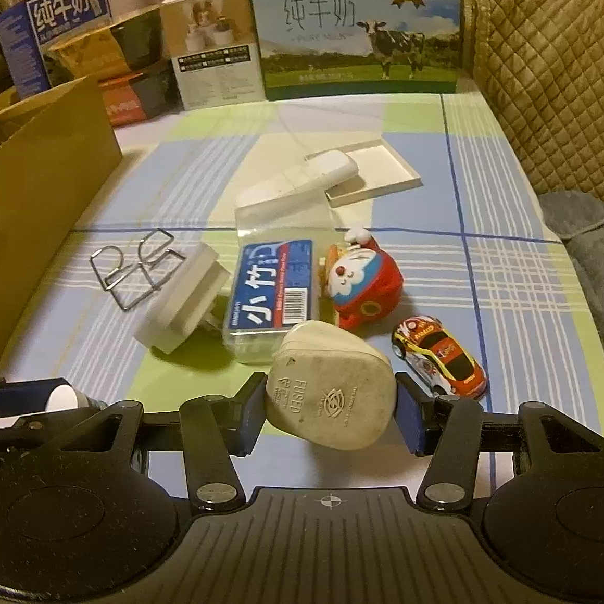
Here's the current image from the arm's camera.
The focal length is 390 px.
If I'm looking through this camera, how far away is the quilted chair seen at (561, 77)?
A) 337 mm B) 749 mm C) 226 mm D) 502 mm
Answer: D
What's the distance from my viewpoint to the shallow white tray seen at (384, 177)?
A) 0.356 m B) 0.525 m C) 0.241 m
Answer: A
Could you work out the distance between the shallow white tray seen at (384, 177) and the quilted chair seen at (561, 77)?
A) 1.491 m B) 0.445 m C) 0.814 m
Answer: B
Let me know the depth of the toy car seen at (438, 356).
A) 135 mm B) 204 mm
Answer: B
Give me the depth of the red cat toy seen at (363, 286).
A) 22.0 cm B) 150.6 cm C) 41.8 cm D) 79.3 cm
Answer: A
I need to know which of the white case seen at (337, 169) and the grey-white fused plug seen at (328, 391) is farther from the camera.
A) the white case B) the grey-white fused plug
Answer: A
